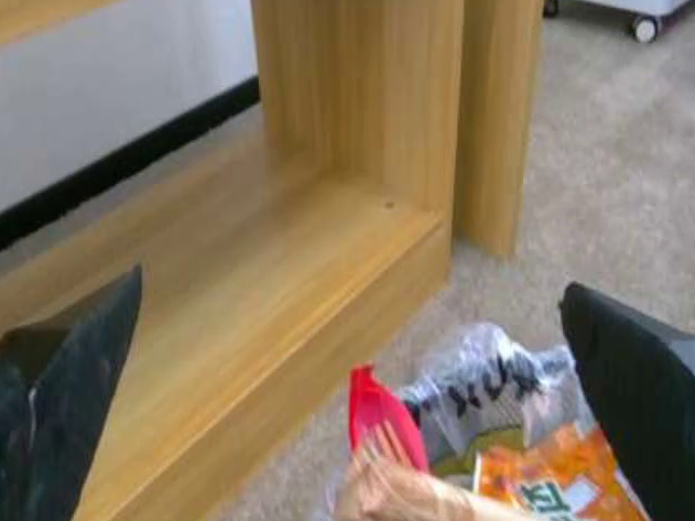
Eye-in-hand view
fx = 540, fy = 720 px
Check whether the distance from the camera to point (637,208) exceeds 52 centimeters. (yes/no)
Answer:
yes
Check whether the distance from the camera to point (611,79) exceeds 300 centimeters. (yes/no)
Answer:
no
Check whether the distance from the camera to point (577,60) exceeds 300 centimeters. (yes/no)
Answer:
no
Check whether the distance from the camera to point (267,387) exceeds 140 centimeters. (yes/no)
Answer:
no
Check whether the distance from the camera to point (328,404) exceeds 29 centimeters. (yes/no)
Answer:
yes
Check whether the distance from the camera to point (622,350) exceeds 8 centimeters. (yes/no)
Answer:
yes
